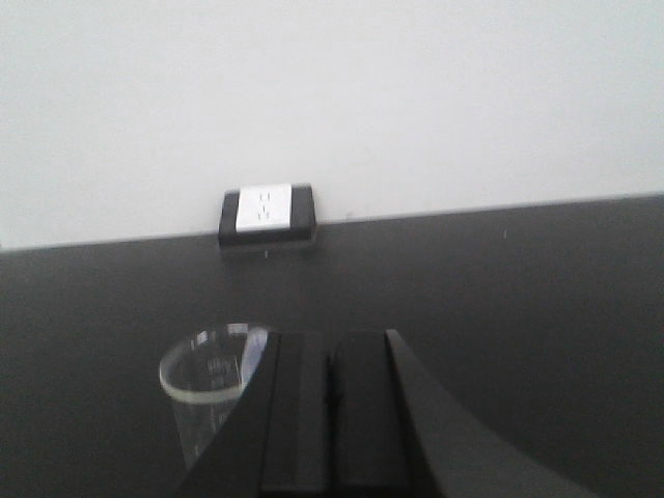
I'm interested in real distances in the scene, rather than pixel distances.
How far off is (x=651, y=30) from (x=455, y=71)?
27.1 cm

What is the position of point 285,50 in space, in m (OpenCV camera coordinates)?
(-0.067, -0.271, 0.762)

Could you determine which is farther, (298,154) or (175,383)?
(298,154)

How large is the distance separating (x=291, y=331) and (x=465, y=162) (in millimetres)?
432

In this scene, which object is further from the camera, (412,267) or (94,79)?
(94,79)

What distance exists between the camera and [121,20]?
29.93 inches

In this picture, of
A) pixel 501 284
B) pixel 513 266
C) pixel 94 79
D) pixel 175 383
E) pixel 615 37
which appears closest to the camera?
pixel 175 383

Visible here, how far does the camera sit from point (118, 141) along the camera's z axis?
82.4cm

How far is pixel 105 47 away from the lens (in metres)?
0.775

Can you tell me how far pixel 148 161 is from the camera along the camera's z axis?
833 millimetres

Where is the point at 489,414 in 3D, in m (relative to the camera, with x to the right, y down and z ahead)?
(0.115, 0.132, 0.372)

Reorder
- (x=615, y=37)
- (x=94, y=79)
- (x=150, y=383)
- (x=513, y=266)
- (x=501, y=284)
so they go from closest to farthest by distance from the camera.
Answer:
1. (x=150, y=383)
2. (x=501, y=284)
3. (x=513, y=266)
4. (x=615, y=37)
5. (x=94, y=79)

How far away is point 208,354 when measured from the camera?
33.6 centimetres

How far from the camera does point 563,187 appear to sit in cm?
80.3

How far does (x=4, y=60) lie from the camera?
0.791 metres

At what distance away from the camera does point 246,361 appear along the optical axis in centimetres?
33.9

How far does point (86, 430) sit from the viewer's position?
0.410 m

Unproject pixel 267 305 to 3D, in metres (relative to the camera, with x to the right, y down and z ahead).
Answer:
(-0.072, 0.083, 0.581)

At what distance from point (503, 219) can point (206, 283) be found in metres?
0.436

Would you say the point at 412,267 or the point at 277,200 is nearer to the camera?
the point at 412,267

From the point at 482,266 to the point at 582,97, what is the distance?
13.20 inches

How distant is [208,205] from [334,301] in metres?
0.372

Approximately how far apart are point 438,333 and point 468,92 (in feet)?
1.408
